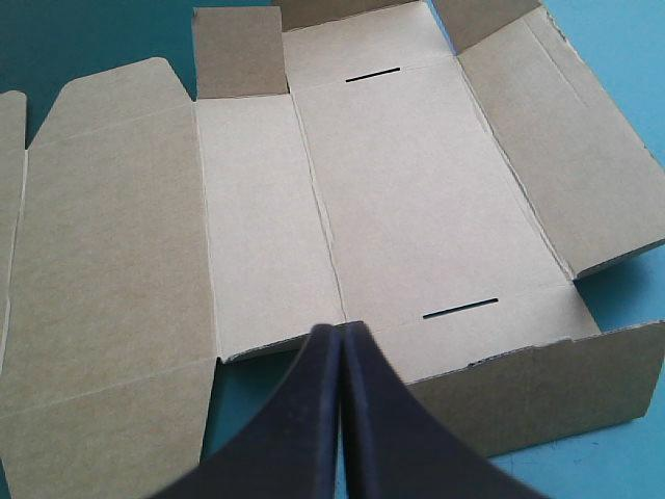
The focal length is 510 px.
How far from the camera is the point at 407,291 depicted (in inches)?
16.31

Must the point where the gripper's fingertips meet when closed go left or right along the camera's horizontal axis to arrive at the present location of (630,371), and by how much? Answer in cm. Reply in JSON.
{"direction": "right", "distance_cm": 18.5}

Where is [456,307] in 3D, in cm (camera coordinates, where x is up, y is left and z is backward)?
(-6.4, -9.8, -40.4)

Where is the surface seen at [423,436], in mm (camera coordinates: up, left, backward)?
(-30, -13, -75)

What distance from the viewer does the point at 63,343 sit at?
0.417 meters

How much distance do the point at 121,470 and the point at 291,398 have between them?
34.3 centimetres

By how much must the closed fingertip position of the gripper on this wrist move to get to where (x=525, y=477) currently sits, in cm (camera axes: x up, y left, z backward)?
(-13.2, -12.5, -21.5)

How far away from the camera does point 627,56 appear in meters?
0.529

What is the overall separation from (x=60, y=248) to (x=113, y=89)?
0.195m

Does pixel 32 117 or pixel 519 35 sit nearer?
pixel 519 35

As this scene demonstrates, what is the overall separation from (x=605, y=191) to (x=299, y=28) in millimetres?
373

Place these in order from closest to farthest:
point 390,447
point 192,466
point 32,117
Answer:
point 390,447, point 192,466, point 32,117

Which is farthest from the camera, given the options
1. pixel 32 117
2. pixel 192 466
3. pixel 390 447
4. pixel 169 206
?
pixel 32 117

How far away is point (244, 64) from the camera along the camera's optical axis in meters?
0.514

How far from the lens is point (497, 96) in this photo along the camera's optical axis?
0.494 meters

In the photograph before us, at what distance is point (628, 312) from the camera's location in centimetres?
39.1

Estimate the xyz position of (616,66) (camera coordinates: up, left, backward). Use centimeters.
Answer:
(16.1, -28.8, -52.4)

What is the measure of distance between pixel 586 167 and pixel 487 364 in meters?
0.202

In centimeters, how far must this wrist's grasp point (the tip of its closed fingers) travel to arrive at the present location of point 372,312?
29.0

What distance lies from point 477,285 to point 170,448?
0.259 m

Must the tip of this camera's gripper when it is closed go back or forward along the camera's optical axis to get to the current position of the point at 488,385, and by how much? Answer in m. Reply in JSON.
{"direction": "forward", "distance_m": 0.181}

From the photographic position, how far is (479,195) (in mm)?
456

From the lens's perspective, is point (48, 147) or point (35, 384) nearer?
point (35, 384)

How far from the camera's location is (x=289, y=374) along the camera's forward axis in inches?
3.70

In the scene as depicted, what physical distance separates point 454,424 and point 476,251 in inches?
6.19

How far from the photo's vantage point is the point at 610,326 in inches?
15.20
